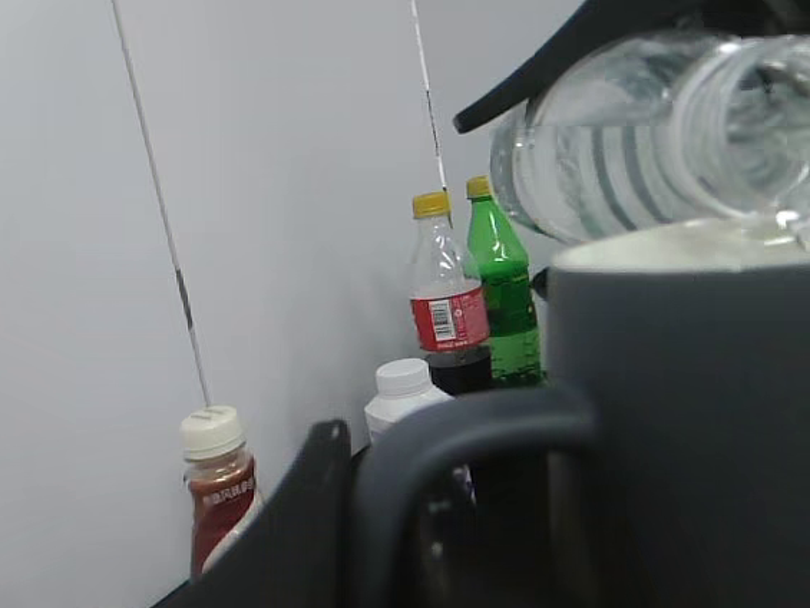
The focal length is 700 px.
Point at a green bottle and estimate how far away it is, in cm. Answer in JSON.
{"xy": [502, 283], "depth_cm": 64.1}
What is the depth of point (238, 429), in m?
0.368
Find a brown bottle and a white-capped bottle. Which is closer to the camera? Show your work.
Brown bottle: at (218, 483), depth ≈ 35.5 cm
White-capped bottle: at (402, 397), depth ≈ 50.3 cm
Comparison: 35.5 < 50.3
Answer: brown bottle
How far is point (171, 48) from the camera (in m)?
0.554
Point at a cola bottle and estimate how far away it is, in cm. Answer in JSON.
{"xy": [450, 311], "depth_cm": 57.4}
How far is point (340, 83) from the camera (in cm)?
71.3
